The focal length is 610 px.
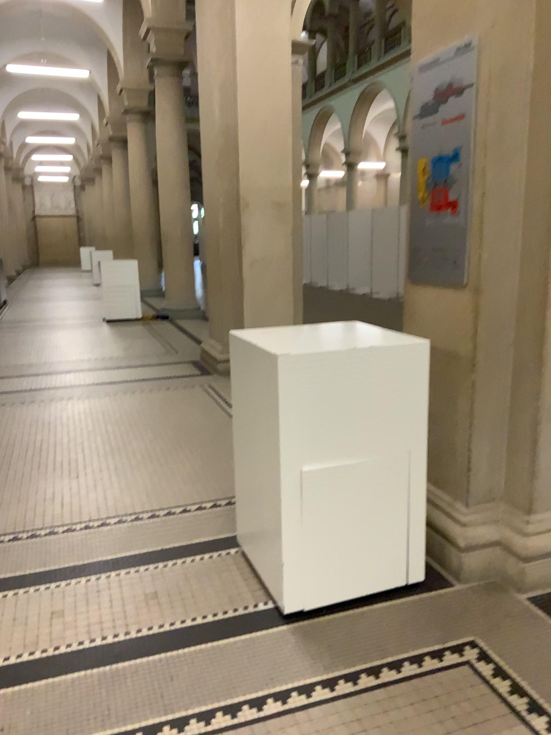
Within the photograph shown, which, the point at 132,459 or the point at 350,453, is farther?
the point at 132,459

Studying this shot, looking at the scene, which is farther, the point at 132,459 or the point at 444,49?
the point at 132,459

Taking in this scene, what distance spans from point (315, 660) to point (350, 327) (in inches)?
45.3

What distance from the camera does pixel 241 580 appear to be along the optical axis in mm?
2492

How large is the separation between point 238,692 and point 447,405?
1.42m

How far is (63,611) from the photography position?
91.3 inches

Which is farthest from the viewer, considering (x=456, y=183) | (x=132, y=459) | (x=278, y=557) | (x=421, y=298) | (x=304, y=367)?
(x=132, y=459)

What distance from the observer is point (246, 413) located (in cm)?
236

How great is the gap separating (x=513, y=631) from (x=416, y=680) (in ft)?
1.48

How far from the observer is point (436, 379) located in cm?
270

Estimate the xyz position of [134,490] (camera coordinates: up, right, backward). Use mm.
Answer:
(-697, -787, -3402)

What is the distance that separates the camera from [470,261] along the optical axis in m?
2.34

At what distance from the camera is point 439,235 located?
2529 millimetres

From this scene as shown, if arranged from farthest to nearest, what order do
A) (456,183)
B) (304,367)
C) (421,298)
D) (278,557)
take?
(421,298)
(456,183)
(278,557)
(304,367)

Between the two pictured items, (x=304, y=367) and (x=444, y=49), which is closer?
(x=304, y=367)

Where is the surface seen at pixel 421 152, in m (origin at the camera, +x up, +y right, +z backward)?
(0.89, 0.61, -2.56)

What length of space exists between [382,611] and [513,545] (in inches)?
23.5

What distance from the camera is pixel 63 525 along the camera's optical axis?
3.00m

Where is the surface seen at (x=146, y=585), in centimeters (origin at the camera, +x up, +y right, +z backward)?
(-89, -53, -248)

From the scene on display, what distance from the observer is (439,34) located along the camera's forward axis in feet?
8.01

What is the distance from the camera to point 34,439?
4230 millimetres

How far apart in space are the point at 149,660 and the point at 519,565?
144 cm

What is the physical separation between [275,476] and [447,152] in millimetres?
1440
